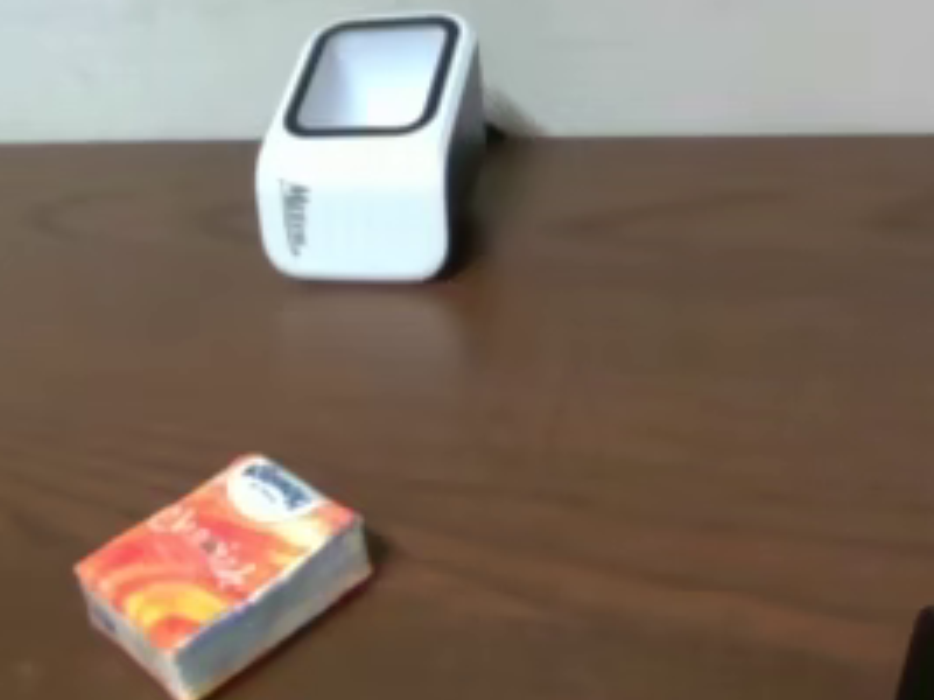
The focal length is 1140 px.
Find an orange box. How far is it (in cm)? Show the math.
Pixel: (222, 572)
Opposite edges: (179, 503), (279, 642)
Size in pixels = √((279 - 179)² + (642 - 503)²) = 171 px
Real size ≈ 5.3 cm
Distance = focal length · real size / size in pixels = 1140 · 5.3 / 171 = 35.3 cm
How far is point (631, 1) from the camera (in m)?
0.57
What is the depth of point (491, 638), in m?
0.32
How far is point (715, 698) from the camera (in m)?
0.29
